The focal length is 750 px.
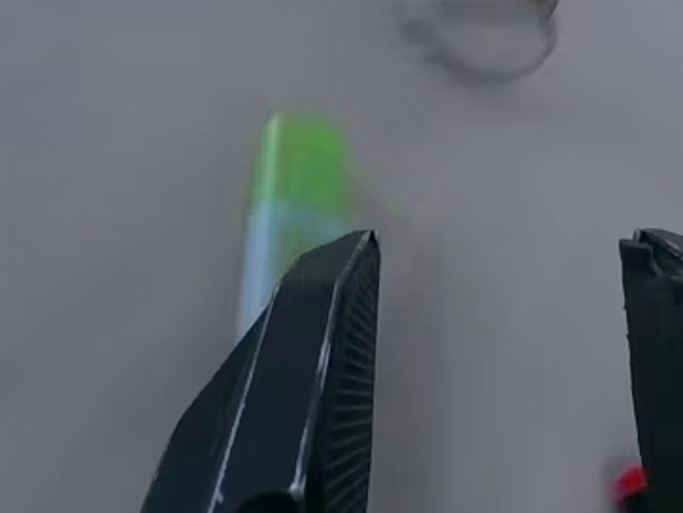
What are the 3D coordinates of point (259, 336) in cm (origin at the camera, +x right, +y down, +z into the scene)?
(-0.7, 0.7, 7.2)

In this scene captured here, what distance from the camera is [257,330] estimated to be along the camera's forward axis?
7.3cm

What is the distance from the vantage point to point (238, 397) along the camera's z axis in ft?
0.222

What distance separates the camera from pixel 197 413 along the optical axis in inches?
2.68

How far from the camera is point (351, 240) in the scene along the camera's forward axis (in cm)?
9.4

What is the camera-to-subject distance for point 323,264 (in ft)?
0.276

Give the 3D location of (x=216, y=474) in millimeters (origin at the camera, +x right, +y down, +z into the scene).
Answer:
(-10, 17, 62)

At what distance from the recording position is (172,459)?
0.066 metres

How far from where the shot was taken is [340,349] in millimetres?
72

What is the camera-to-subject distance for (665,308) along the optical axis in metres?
0.077

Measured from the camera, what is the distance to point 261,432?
0.210ft

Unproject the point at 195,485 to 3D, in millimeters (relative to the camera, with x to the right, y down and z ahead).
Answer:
(-11, 18, 62)
